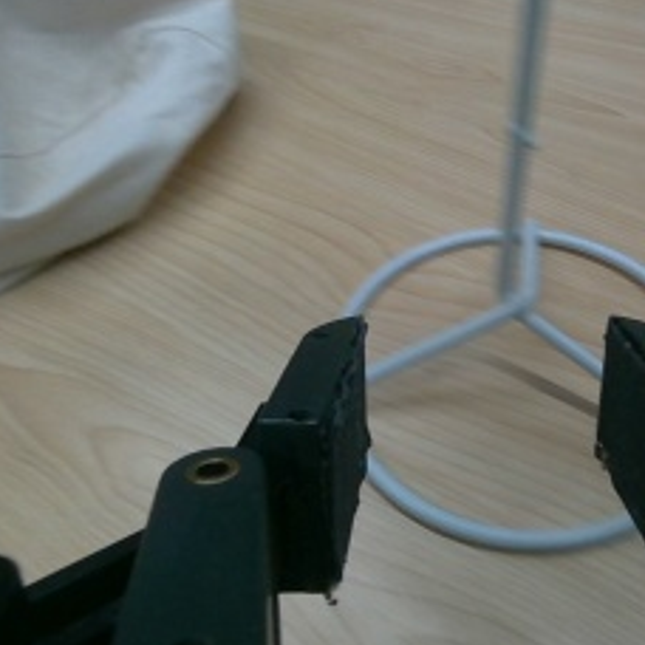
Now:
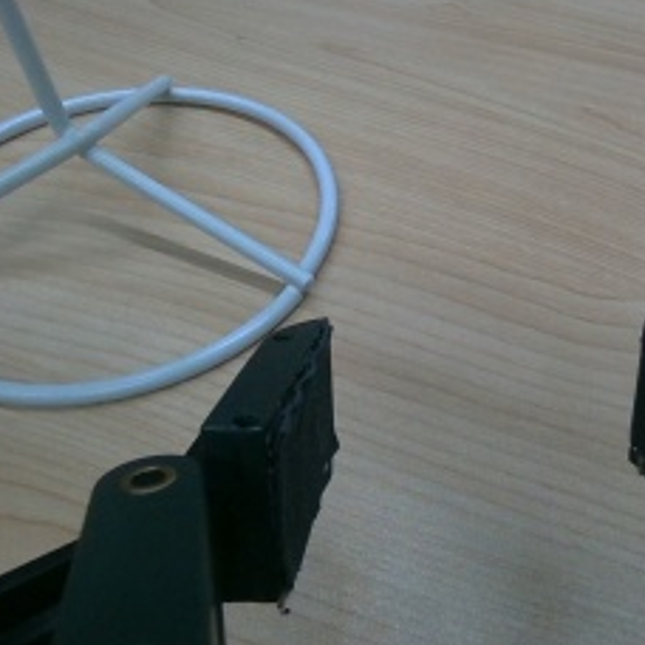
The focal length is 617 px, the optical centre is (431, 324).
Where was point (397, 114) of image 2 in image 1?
out of view
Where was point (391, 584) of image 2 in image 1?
out of view
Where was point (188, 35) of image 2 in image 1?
[528, 170]
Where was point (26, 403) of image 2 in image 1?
[483, 542]
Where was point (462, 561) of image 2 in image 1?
out of view
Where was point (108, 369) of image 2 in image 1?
[541, 516]
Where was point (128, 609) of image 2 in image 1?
on the gripper
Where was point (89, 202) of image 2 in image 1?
[484, 340]
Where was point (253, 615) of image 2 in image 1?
out of view
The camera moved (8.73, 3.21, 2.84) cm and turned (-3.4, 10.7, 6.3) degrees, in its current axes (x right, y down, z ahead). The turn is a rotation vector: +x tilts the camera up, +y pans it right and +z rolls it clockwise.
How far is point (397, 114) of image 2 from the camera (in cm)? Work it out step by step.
Match in image 1: out of view, so can't triangulate
Depth by eye ≈ 23.5 cm
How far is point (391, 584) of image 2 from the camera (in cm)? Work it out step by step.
Match in image 1: out of view, so can't triangulate
Depth by eye ≈ 13.1 cm
